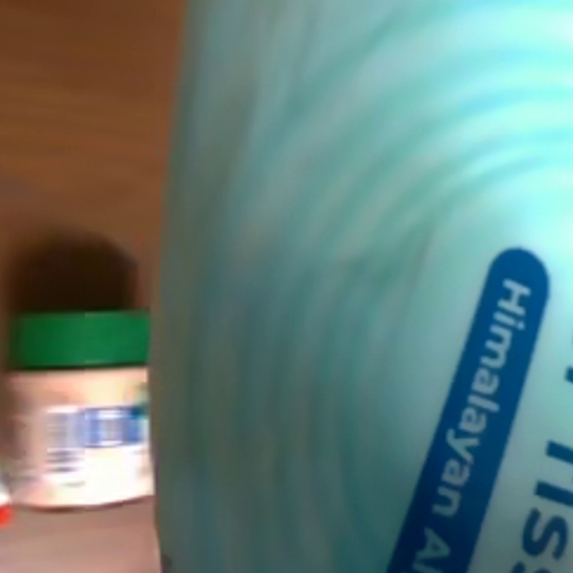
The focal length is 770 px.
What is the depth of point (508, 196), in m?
0.060
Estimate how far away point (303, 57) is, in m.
0.061
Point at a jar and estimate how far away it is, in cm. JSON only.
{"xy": [78, 376], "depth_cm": 32.4}
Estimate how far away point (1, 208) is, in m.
0.376
